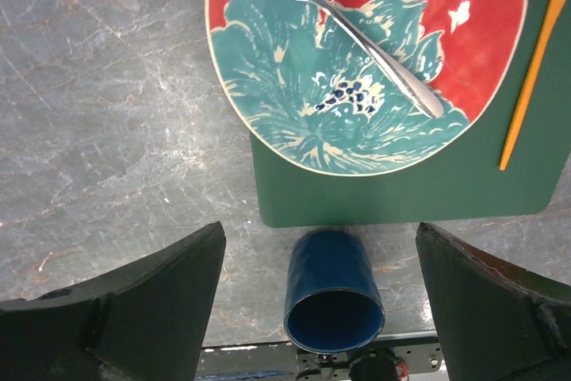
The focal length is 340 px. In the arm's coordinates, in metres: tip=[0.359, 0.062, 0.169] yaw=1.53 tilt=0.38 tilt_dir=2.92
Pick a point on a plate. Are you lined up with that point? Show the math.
Plate: at (319, 105)
Spot straight below the gripper: (308, 125)
Error right in the picture ≈ 0.008 m
Error up in the picture ≈ 0.015 m
Picture right, in the arm's axes = (cos(yaw), sin(yaw)) = (cos(1.53), sin(1.53)) = (0.041, 0.999)
Picture up, in the arm's axes = (-sin(yaw), cos(yaw)) = (-0.999, 0.041)
Move = error right · picture right + error up · picture up = 0.008 · (0.041, 0.999) + 0.015 · (-0.999, 0.041) = (-0.015, 0.009) m
Goal = tip + move = (0.359, 0.062) + (-0.015, 0.009) = (0.344, 0.071) m
Distance to move = √((-0.015)² + 0.009²) = 0.017 m
Lined up (within 0.02 m)? 0.017 < 0.02, so yes
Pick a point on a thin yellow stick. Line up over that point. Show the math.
Thin yellow stick: at (538, 55)
Spot straight below the gripper: (308, 125)
Error right in the picture ≈ 0.185 m
Error up in the picture ≈ 0.051 m
Picture right, in the arm's axes = (cos(yaw), sin(yaw)) = (cos(1.53), sin(1.53)) = (0.041, 0.999)
Picture up, in the arm's axes = (-sin(yaw), cos(yaw)) = (-0.999, 0.041)
Move = error right · picture right + error up · picture up = 0.185 · (0.041, 0.999) + 0.051 · (-0.999, 0.041) = (-0.043, 0.187) m
Goal = tip + move = (0.359, 0.062) + (-0.043, 0.187) = (0.316, 0.249) m
Distance to move = √((-0.043)² + 0.187²) = 0.192 m
Lined up to begin with (within 0.02 m)? 0.192 ≥ 0.02, so no
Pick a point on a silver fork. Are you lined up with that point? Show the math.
Silver fork: at (415, 90)
Spot straight below the gripper: (308, 125)
Error right in the picture ≈ 0.082 m
Error up in the picture ≈ 0.027 m
Picture right, in the arm's axes = (cos(yaw), sin(yaw)) = (cos(1.53), sin(1.53)) = (0.041, 0.999)
Picture up, in the arm's axes = (-sin(yaw), cos(yaw)) = (-0.999, 0.041)
Move = error right · picture right + error up · picture up = 0.082 · (0.041, 0.999) + 0.027 · (-0.999, 0.041) = (-0.024, 0.083) m
Goal = tip + move = (0.359, 0.062) + (-0.024, 0.083) = (0.335, 0.145) m
Distance to move = √((-0.024)² + 0.083²) = 0.086 m
Lined up (within 0.02 m)? 0.086 ≥ 0.02, so no
